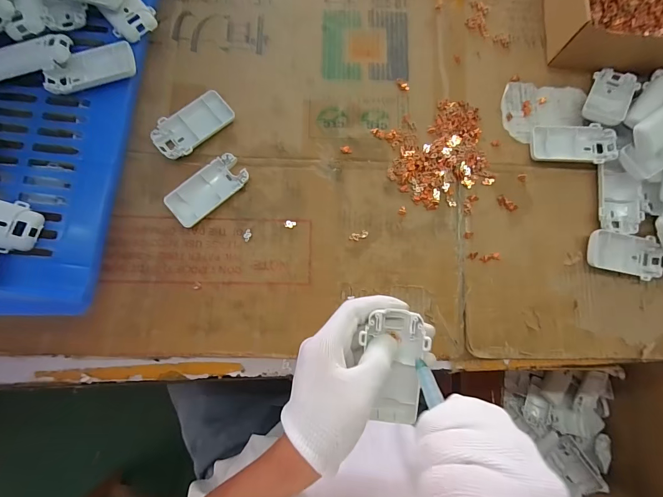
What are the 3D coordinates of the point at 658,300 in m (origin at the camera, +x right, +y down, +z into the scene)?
(0.397, 0.063, 0.405)

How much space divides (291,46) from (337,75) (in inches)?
2.85

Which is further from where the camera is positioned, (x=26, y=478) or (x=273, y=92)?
(x=26, y=478)

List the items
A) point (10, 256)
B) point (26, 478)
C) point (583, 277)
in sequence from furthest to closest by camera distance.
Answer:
point (26, 478), point (583, 277), point (10, 256)

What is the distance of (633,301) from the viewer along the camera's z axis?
0.405 meters

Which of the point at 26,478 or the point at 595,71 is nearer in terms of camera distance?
the point at 595,71

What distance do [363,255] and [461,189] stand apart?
0.146 m

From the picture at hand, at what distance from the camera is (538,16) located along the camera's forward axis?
1.482 ft

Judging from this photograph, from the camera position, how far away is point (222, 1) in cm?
44.0

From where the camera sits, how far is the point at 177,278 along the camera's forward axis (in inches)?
15.10

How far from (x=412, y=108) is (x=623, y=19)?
0.280 metres

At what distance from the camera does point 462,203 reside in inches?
15.99

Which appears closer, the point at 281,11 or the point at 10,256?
the point at 10,256

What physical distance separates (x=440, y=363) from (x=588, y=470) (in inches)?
20.52

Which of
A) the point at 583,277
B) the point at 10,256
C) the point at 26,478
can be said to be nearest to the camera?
the point at 10,256

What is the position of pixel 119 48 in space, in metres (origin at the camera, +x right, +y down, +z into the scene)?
(-0.236, -0.223, 0.371)

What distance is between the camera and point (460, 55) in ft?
1.442

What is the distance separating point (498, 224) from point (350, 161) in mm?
195

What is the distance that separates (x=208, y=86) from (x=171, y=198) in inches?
6.00

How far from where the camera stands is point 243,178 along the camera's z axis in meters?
0.391

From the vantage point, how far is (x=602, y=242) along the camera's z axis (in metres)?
0.392

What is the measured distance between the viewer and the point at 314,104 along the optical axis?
0.418 metres

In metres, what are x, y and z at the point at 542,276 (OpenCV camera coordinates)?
(0.254, 0.034, 0.401)
